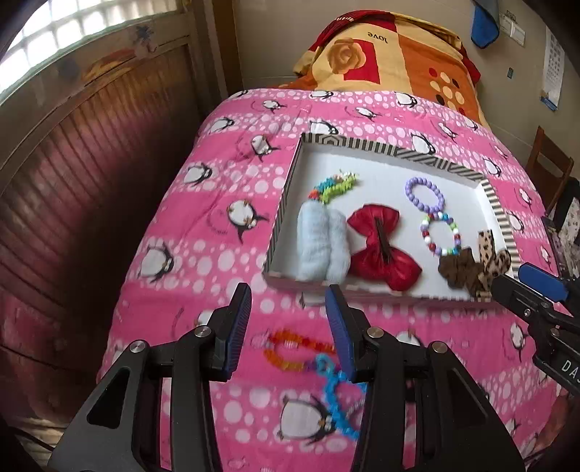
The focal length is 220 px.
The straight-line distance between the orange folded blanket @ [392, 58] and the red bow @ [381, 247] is 52.4 cm.
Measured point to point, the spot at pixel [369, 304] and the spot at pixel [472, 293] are 12.7 cm apart.
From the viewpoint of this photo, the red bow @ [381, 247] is 21.7 cm away.
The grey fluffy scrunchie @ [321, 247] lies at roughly 19.1 cm from the camera.
